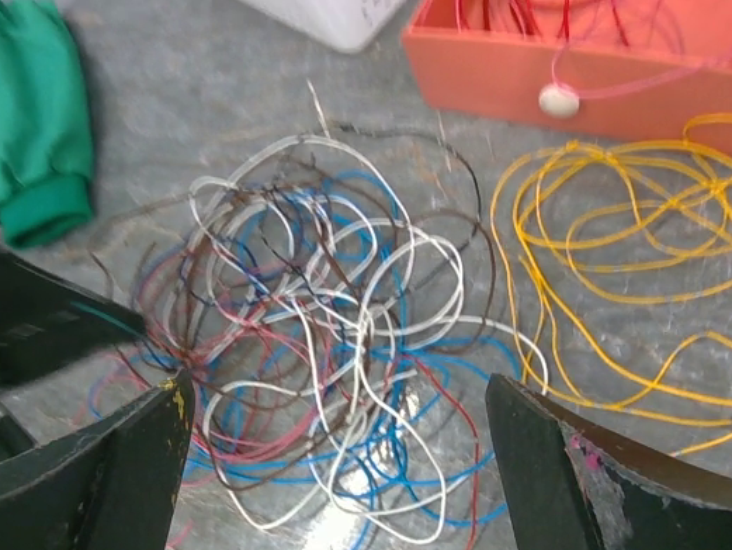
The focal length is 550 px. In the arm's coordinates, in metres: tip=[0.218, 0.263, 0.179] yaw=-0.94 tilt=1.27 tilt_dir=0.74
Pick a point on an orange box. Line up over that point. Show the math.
Orange box: at (492, 73)
Where the gripper would land: (452, 460)
Gap right in the image: about 0.050 m
Gap up in the image: about 0.202 m
Image right, in the arm's axes = (cos(yaw), sin(yaw)) = (cos(-0.94), sin(-0.94)) = (0.590, -0.808)
Image up, in the arm's axes = (-sin(yaw), cos(yaw)) = (0.808, 0.590)
Move = gap right * image right + gap up * image up = 0.050 * (0.590, -0.808) + 0.202 * (0.808, 0.590) = (0.193, 0.079) m
Target = tip + move = (0.218, 0.263) + (0.193, 0.079) = (0.411, 0.342) m
Distance to move = sqrt(0.193^2 + 0.079^2) = 0.209 m
Lined up before moving (within 0.02 m)? 0.209 >= 0.02, so no
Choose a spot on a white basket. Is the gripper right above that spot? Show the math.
White basket: at (342, 10)
Where the gripper would land: (452, 460)
Gap right in the image: about -0.035 m
Gap up in the image: about 0.277 m
Image right, in the arm's axes = (cos(yaw), sin(yaw)) = (cos(-0.94), sin(-0.94)) = (0.590, -0.808)
Image up, in the arm's axes = (-sin(yaw), cos(yaw)) = (0.808, 0.590)
Move = gap right * image right + gap up * image up = -0.035 * (0.590, -0.808) + 0.277 * (0.808, 0.590) = (0.203, 0.192) m
Target = tip + move = (0.218, 0.263) + (0.203, 0.192) = (0.421, 0.455) m
Distance to move = sqrt(0.203^2 + 0.192^2) = 0.279 m
Lined up (within 0.02 m)? 0.279 >= 0.02, so no
